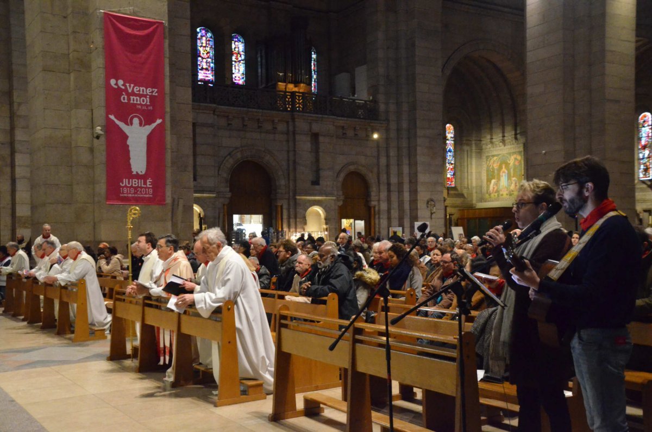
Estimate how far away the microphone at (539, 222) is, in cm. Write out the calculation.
Edges: (517, 244), (560, 204)
True size across the view ≈ 30.8 cm
Apparent size = sqrt((560 - 517)^2 + (244 - 204)^2) = 59 px
Focal length ≈ 640 px
Depth = focal length * true size / apparent size = 640 * 30.8 / 59 = 334.1 cm
